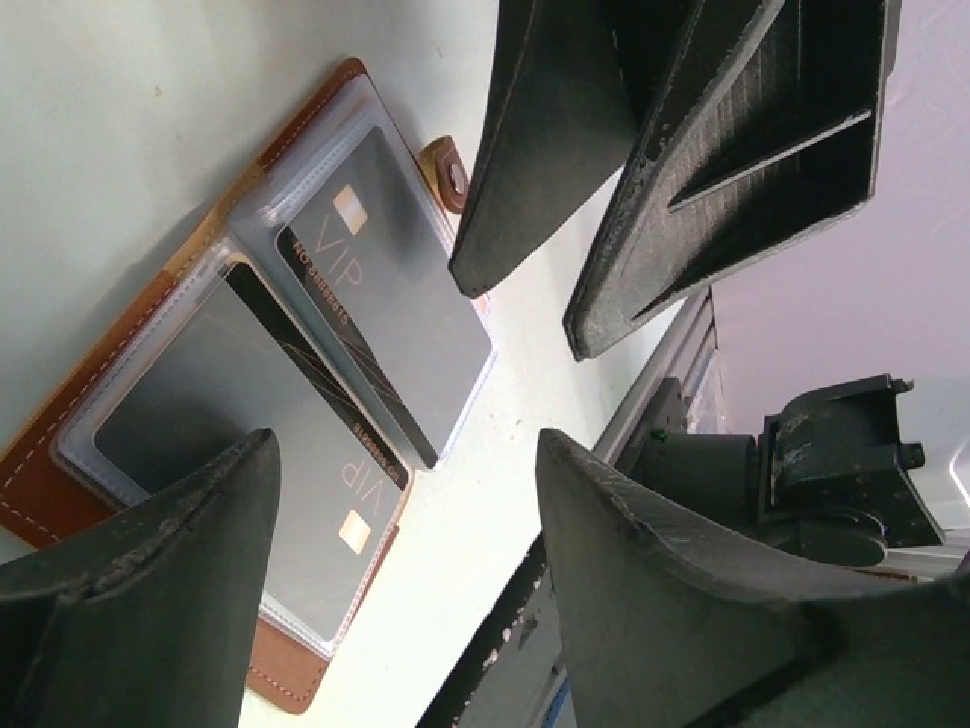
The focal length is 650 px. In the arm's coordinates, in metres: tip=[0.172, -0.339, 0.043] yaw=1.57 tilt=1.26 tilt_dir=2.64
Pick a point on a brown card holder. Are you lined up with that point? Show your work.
Brown card holder: at (32, 496)
Going straight down, the gripper lands at: (320, 444)
Error right in the image ≈ -0.065 m
Error up in the image ≈ -0.008 m
Image right, in the arm's axes = (cos(yaw), sin(yaw)) = (cos(1.57), sin(1.57)) = (0.001, 1.000)
Image up, in the arm's axes = (-sin(yaw), cos(yaw)) = (-1.000, 0.001)
Move = error right · image right + error up · image up = -0.065 · (0.001, 1.000) + (-0.008) · (-1.000, 0.001) = (0.008, -0.065) m
Goal = tip + move = (0.172, -0.339) + (0.008, -0.065) = (0.180, -0.404) m
Distance to move = √(0.008² + (-0.065)²) = 0.065 m
Lined up (within 0.02 m)? 0.065 ≥ 0.02, so no
